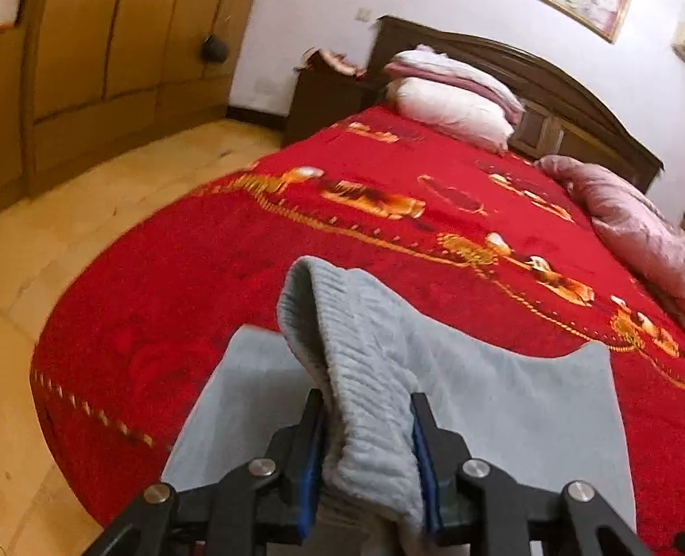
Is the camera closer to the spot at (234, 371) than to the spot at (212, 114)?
yes
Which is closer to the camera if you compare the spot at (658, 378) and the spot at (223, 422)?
the spot at (223, 422)
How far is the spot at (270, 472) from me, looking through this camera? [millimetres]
75 millimeters
